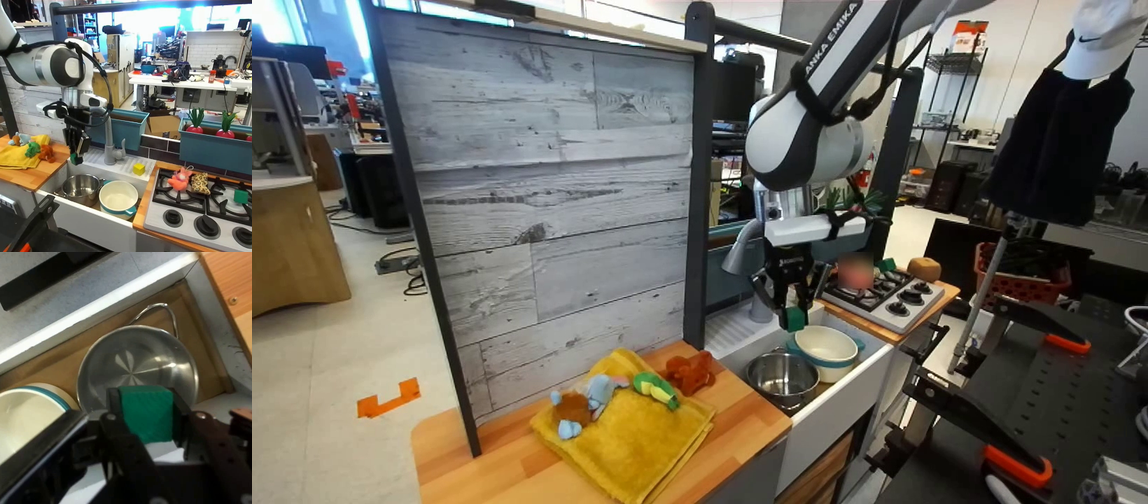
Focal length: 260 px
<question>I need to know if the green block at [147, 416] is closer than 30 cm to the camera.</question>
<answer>yes</answer>
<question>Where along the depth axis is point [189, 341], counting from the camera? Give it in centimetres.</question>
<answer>32.2 cm</answer>
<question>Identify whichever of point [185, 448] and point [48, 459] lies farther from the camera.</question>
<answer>point [185, 448]</answer>
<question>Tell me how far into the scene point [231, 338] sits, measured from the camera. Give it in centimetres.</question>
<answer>25.9 cm</answer>
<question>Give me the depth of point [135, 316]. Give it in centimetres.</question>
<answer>31.7 cm</answer>
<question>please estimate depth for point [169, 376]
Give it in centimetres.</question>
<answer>29.3 cm</answer>
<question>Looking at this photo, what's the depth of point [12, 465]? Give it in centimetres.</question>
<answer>8.8 cm</answer>
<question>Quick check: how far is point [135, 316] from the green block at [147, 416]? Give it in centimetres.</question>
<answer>20.7 cm</answer>
